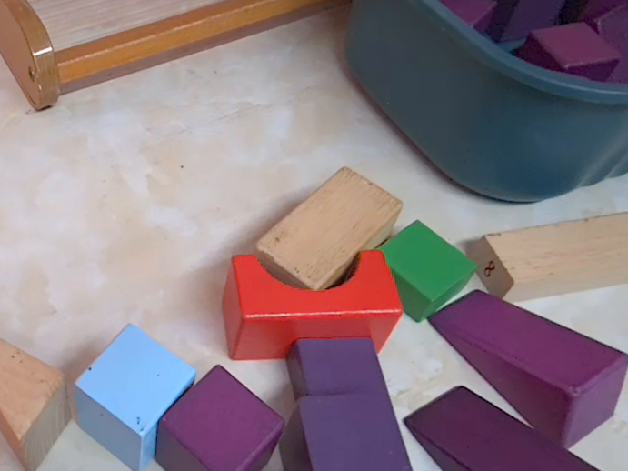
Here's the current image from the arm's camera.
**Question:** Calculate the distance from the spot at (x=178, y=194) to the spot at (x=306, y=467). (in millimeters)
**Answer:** 145 mm

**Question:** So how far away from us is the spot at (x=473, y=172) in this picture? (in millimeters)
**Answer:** 314 mm

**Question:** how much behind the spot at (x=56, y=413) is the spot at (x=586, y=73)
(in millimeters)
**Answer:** 170 mm

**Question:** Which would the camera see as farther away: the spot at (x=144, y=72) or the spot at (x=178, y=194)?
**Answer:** The spot at (x=144, y=72)

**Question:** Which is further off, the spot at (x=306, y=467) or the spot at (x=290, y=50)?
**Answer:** The spot at (x=290, y=50)

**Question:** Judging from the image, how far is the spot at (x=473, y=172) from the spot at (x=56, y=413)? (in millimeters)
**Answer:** 211 mm

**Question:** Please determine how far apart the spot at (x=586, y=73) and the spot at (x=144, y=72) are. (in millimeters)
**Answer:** 213 mm

